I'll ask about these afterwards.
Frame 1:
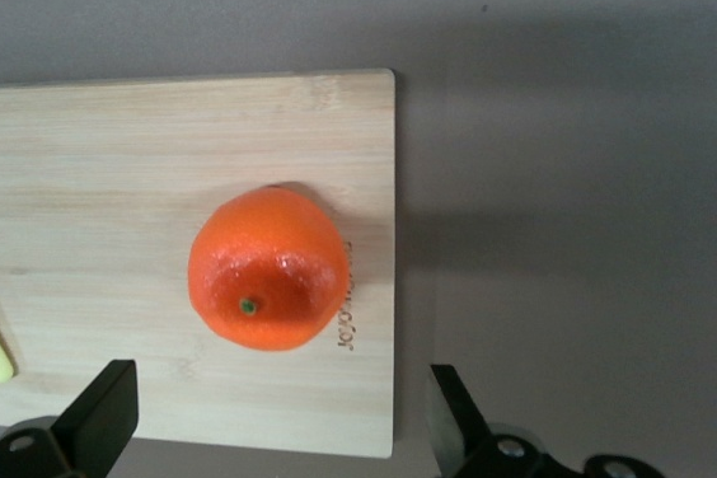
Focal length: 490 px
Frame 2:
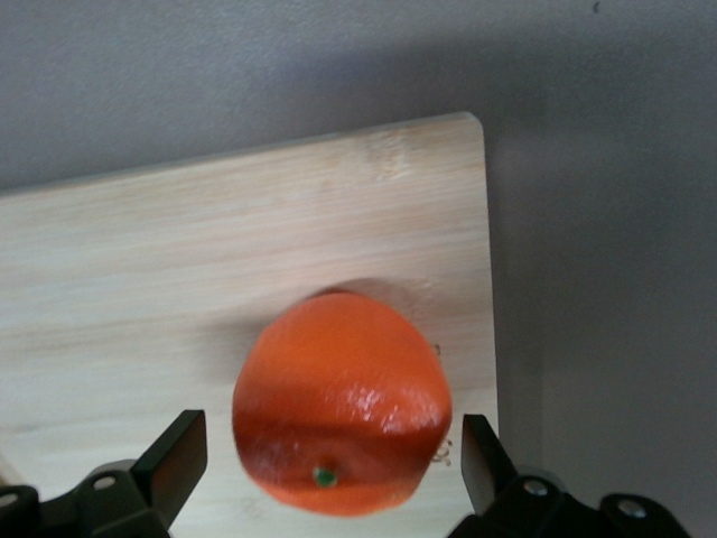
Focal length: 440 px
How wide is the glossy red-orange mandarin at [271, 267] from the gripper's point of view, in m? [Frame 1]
approx. 0.073 m
